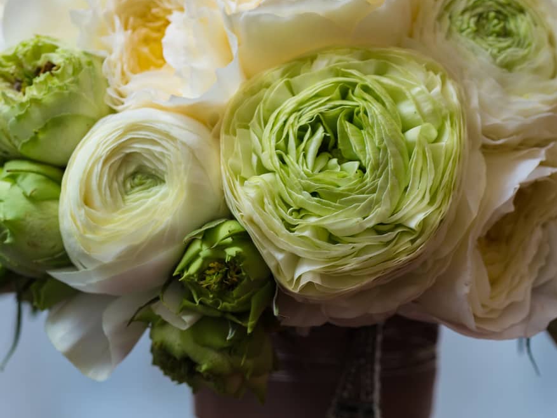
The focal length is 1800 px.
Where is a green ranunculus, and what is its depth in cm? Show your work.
Location: (352, 175)
Edges: (335, 51), (370, 315)
Size in the image = √((370 − 335)² + (315 − 51)²) = 266 px
Physical size ≈ 5.8 cm
Distance from the camera = focal length × physical size ÷ size in the image = 1800 × 5.8 ÷ 266 = 39.2 cm
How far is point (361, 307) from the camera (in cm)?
40.3
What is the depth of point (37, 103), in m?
0.407
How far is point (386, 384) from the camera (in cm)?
45.7
